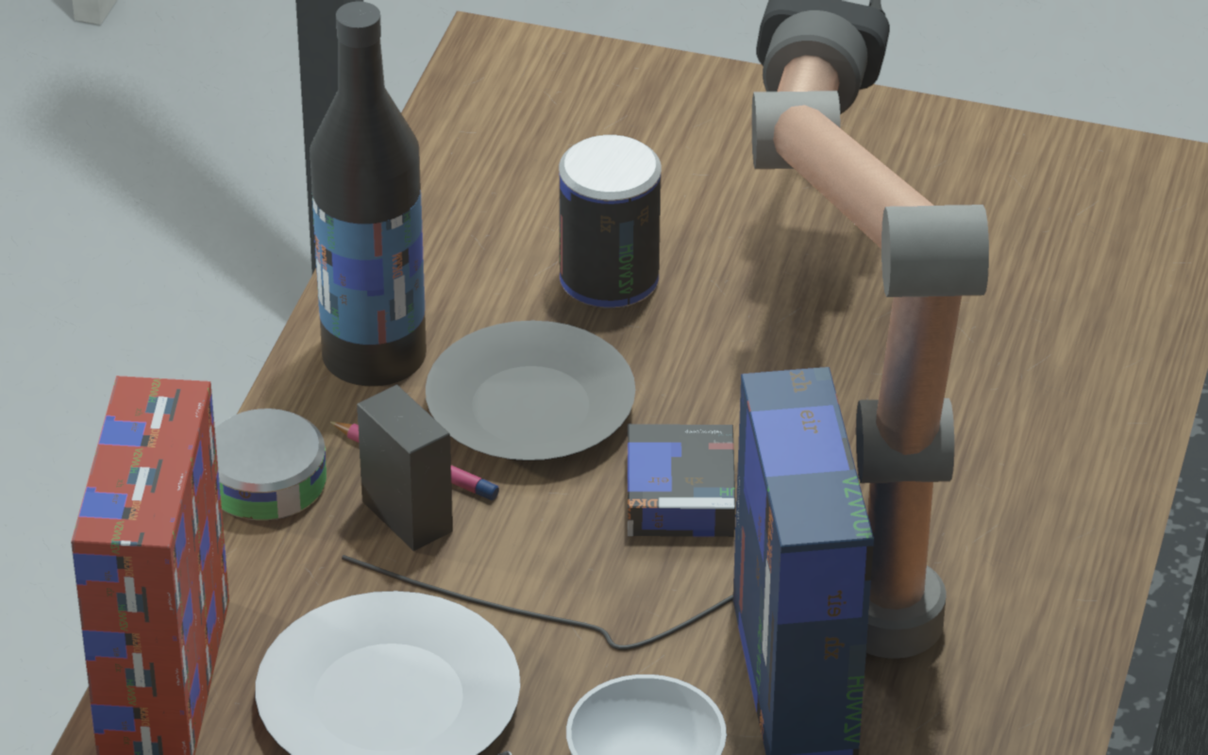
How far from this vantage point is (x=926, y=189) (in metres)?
2.93

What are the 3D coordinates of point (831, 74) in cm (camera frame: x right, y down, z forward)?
(16.1, -21.5, 272.0)

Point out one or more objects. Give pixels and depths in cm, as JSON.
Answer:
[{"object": "box", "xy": [680, 480], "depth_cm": 264.2}]

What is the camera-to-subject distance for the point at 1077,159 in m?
2.96

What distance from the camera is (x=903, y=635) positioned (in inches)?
99.83

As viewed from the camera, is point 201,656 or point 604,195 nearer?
point 201,656

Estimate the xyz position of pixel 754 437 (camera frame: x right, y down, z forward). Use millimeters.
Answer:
(95, 38, 2419)

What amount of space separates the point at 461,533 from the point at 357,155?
269 millimetres

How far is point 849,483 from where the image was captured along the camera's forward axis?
2381mm

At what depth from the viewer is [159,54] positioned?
4.58 meters

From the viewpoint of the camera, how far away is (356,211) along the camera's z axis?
2.65 meters

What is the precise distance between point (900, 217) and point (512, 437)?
1.734 feet

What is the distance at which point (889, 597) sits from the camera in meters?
2.53

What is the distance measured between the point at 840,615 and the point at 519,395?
0.44 meters

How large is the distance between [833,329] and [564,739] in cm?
45.4

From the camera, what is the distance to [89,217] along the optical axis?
4344 millimetres

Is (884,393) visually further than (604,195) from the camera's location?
No

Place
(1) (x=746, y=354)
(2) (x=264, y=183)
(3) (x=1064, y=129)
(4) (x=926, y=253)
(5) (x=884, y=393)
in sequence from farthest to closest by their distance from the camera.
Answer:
1. (2) (x=264, y=183)
2. (3) (x=1064, y=129)
3. (1) (x=746, y=354)
4. (5) (x=884, y=393)
5. (4) (x=926, y=253)
